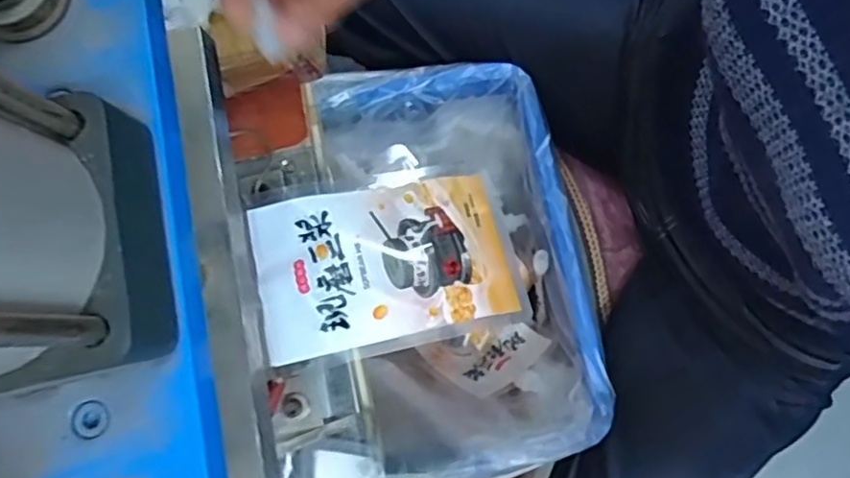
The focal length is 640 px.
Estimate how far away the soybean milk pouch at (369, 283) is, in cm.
38.8
